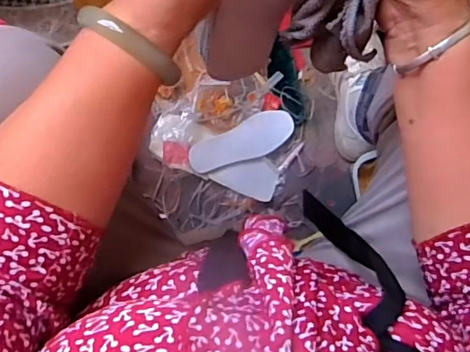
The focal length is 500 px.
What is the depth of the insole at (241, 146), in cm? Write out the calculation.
Edges: (191, 168), (292, 118)
Actual span ≈ 18.2 cm
Span in the image = √((292 - 191)² + (168 - 118)²) = 113 px
Depth = focal length × actual span / span in the image = 500 × 18.2 / 113 = 80.5 cm
